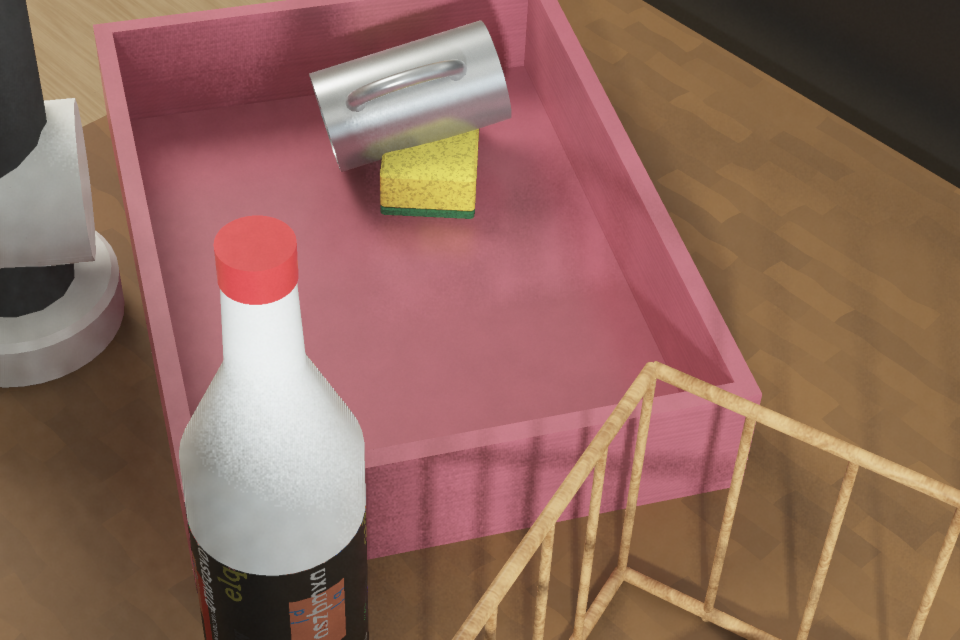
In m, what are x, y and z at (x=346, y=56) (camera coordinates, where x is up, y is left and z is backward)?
(0.178, 0.090, -1.142)

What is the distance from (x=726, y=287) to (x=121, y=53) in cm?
41.5

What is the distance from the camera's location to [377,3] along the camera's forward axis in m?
1.118

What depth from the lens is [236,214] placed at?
106.9cm

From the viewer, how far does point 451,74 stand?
1020mm

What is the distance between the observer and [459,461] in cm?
85.1

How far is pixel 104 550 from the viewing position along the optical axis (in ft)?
2.907

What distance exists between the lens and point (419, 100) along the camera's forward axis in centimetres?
104.5

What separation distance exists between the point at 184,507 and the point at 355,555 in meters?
0.141

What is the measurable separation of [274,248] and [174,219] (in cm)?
46.7

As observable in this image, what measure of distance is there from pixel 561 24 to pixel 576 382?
26.0 cm

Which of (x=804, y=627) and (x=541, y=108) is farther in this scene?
(x=541, y=108)

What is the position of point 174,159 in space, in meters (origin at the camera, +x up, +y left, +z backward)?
(0.105, 0.199, -1.104)

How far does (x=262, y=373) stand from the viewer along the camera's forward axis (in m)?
0.642

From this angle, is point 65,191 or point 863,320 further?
point 863,320

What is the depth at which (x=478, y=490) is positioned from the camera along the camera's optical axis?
87.1cm

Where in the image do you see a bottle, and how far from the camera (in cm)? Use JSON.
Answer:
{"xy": [273, 463], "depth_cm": 66.1}

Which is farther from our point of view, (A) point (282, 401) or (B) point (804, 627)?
(B) point (804, 627)
